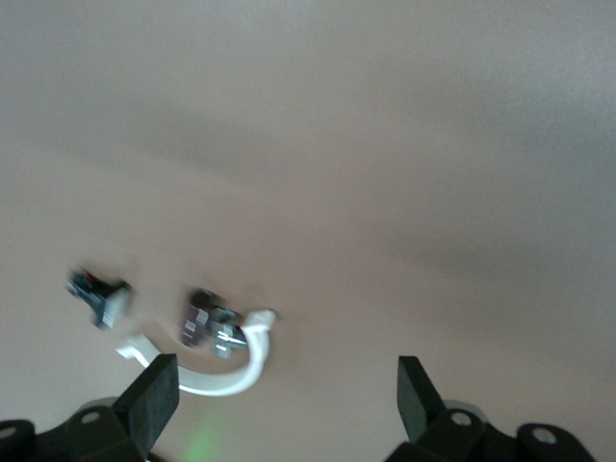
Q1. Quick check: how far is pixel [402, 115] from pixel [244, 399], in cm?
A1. 38.9 centimeters

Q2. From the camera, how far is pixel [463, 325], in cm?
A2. 37.1 centimeters

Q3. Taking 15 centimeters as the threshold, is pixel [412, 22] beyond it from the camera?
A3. yes

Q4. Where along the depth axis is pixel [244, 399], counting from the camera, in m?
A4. 0.476 meters

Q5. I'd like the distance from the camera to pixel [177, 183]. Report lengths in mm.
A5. 345 millimeters

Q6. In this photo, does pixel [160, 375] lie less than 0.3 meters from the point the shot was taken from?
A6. yes

